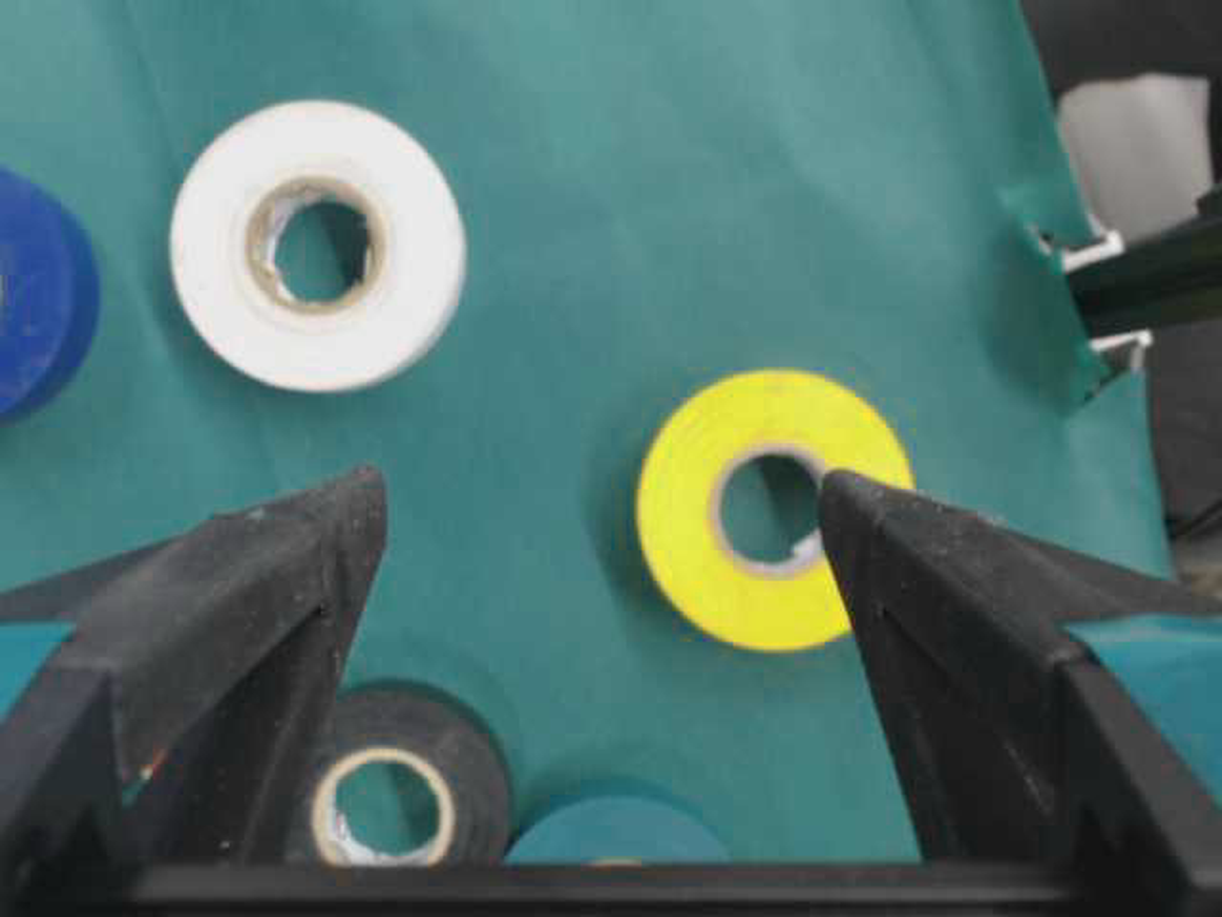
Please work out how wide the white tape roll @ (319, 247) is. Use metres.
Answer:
About 0.078 m, judging by the image.
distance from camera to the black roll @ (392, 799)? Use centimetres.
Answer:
I'd say 33.8 cm.
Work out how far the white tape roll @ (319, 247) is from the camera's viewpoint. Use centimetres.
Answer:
34.1 cm, roughly.
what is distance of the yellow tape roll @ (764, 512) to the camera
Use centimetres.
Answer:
Estimated at 34.3 cm.
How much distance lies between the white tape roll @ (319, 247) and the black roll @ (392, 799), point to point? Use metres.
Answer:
About 0.156 m, straight-line.
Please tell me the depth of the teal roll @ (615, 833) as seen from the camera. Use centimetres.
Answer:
Approximately 32.1 cm.
